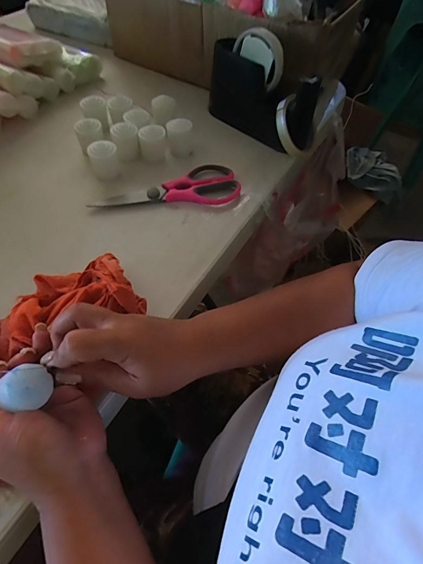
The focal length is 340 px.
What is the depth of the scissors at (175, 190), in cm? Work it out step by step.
Edge pixels: (88, 204), (229, 203)
Actual span across the view: about 20.0 cm
Apparent span = sqrt((229 - 88)^2 + (204 - 203)^2) = 141 px
Depth = focal length * actual span / apparent span = 340 * 20.0 / 141 = 48.2 cm
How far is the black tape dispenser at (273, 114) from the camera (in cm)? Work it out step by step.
Edge pixels: (213, 49), (325, 111)
Actual span across the view: about 19.4 cm
Apparent span = sqrt((325 - 213)^2 + (111 - 49)^2) = 128 px
Depth = focal length * actual span / apparent span = 340 * 19.4 / 128 = 51.5 cm
